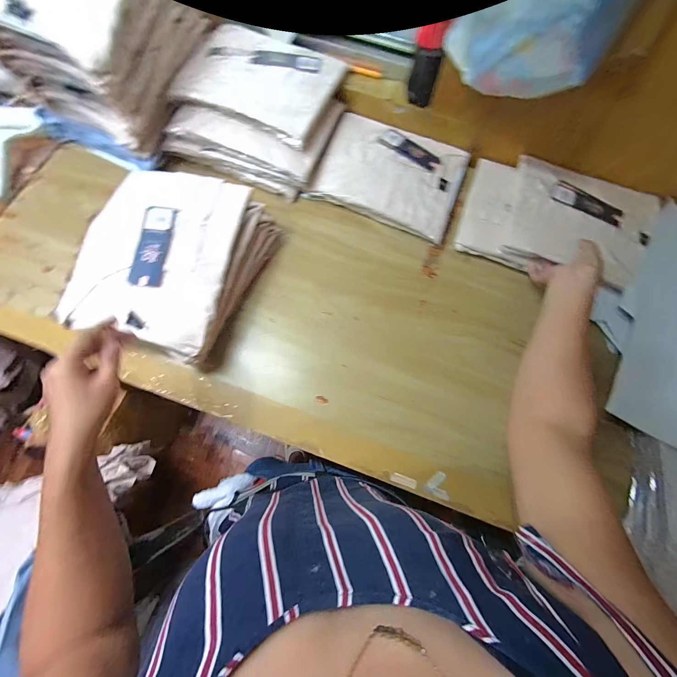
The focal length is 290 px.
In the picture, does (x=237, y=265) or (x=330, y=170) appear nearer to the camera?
(x=237, y=265)

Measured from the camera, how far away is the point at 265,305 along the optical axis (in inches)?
18.71

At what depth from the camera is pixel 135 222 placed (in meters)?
0.425

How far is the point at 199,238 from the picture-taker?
1.351 feet

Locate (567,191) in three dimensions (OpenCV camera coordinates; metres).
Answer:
(0.392, -0.253, 0.489)

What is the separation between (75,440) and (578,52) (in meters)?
0.639

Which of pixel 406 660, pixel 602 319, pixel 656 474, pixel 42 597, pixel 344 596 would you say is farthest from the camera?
pixel 602 319

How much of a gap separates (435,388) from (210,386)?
0.349 meters

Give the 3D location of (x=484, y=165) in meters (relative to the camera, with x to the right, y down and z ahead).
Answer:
(0.281, -0.332, 0.549)

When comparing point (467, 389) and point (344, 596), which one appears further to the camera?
point (467, 389)

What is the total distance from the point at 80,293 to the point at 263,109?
1.308 ft

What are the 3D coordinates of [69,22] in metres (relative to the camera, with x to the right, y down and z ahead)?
(-0.344, -0.404, 0.364)

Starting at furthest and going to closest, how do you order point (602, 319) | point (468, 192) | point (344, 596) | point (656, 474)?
1. point (468, 192)
2. point (602, 319)
3. point (656, 474)
4. point (344, 596)

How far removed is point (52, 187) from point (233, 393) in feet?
1.701

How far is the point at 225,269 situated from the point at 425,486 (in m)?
0.424

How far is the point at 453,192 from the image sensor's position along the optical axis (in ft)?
1.748

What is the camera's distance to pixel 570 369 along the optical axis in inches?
12.31

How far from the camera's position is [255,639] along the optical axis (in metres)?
0.162

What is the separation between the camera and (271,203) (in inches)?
20.37

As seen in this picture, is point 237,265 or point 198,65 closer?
point 237,265

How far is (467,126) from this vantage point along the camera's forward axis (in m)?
0.540

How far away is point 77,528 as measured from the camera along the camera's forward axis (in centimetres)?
25.0

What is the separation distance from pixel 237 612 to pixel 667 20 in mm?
820
